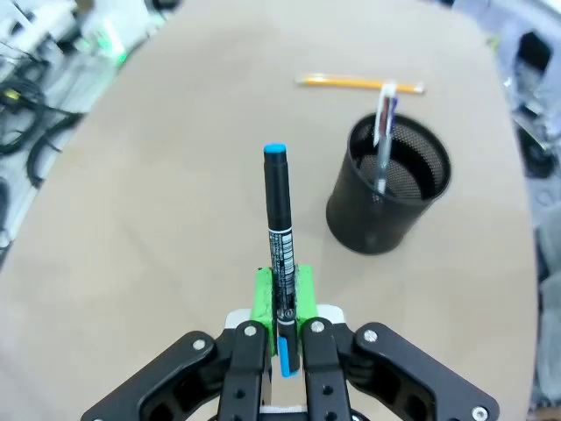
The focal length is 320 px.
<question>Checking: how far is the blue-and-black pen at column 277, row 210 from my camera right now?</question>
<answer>11.6 cm</answer>
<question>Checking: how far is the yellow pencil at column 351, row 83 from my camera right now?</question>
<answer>38.2 cm</answer>
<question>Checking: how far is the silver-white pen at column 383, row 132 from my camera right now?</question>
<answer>22.9 cm</answer>
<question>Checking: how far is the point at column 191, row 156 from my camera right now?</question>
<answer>32.9 cm</answer>
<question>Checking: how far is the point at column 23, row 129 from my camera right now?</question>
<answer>53.9 cm</answer>
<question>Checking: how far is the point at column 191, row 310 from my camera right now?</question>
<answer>25.8 cm</answer>
